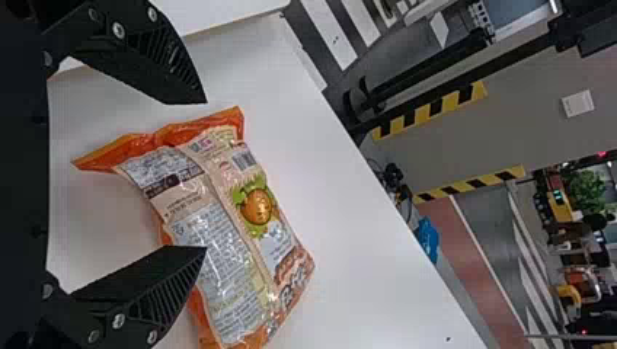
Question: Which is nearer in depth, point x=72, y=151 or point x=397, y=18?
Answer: point x=72, y=151

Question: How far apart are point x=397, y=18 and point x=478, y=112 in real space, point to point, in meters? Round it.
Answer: 2.7 meters

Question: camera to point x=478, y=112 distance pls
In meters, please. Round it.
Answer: 1.9 meters

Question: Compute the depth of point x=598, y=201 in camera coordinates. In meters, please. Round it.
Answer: 6.7 meters

